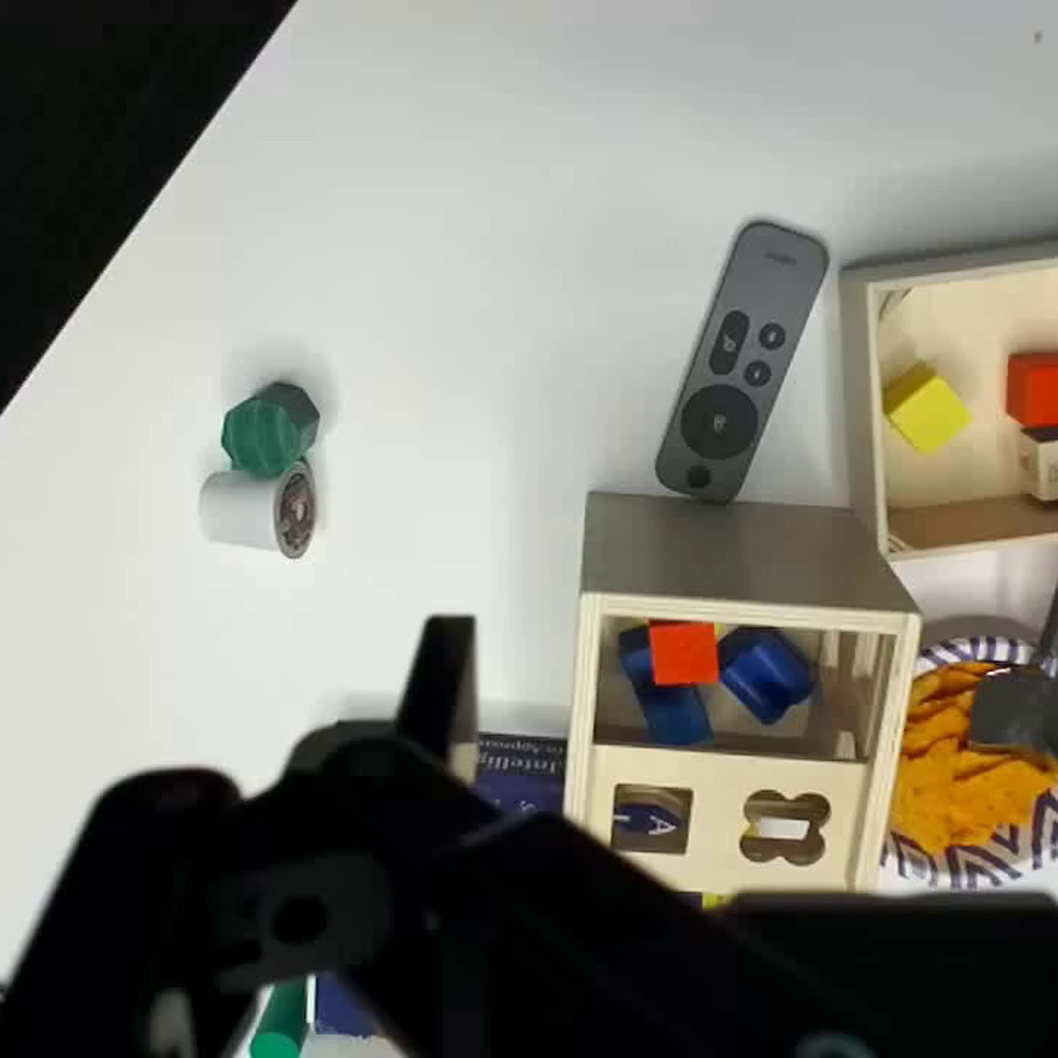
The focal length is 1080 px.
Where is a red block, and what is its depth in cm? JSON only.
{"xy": [1049, 376], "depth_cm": 51.2}
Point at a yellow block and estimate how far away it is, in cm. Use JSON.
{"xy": [925, 409], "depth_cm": 51.8}
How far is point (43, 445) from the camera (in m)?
0.579
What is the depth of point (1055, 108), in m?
0.503
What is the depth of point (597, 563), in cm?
48.2
